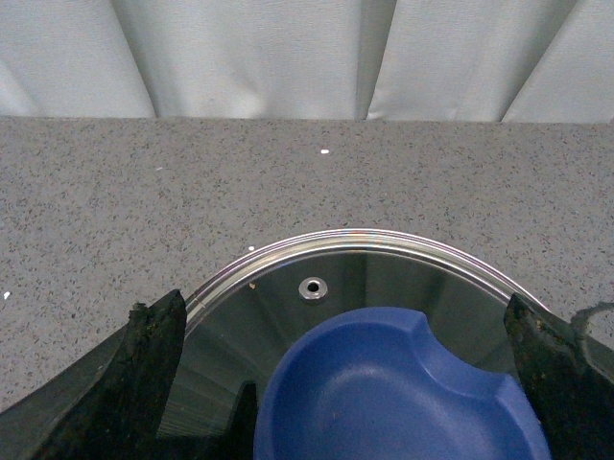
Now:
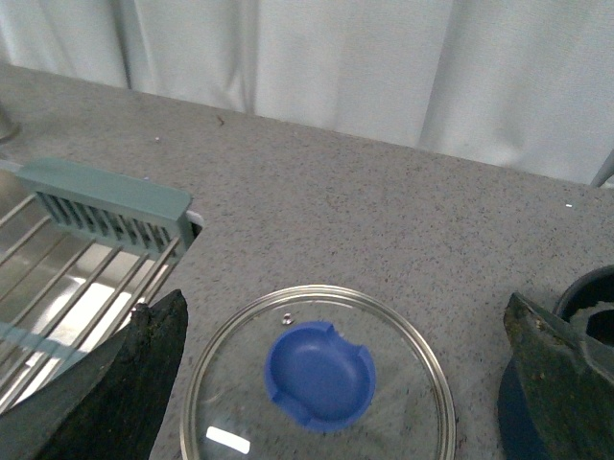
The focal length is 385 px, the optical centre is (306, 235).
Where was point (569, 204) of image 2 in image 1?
[325, 150]
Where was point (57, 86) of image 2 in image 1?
out of view
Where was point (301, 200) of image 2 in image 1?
out of view
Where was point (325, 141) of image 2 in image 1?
[31, 133]
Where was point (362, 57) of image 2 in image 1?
[0, 10]
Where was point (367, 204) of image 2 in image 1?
[70, 211]
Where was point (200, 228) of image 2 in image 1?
out of view
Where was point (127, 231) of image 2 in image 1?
out of view
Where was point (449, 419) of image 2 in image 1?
out of view
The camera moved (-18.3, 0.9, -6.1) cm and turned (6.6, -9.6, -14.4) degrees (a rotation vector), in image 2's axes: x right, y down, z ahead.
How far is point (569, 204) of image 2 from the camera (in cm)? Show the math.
Match in image 1: (325, 150)
Lens distortion: small
Without the rotation = (325, 150) rotated by (-6.6, 9.6, 14.4) degrees = (405, 209)
Shift in x = 405 - 569 = -164 px
Pixels from centre = 405 - 306 = 99 px
Depth = (focal length * move right - pixels from centre * move ahead) / shift = (385 * (-18.3) - 99 * (-6.1)) / (-164) = (-7045.5 - (-603.9)) / (-164) = -6441.6 / (-164) = 39.3 cm
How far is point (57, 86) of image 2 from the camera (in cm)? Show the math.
Match in image 1: out of view, so can't triangulate
Estimated depth ~ 52.3 cm
